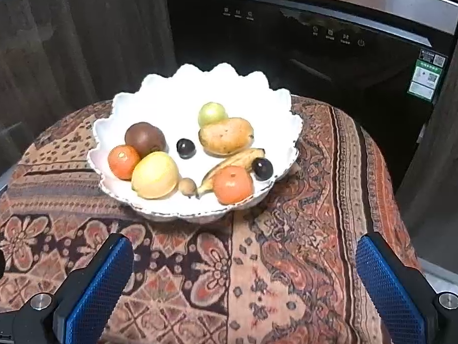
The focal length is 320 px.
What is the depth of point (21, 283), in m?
0.300
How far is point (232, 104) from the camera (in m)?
0.493
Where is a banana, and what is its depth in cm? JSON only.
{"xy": [243, 159], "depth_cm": 40.1}
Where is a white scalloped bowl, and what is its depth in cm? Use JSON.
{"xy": [170, 104], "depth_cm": 49.2}
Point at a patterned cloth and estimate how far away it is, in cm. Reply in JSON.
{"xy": [243, 341], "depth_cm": 27.0}
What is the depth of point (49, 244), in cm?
34.7
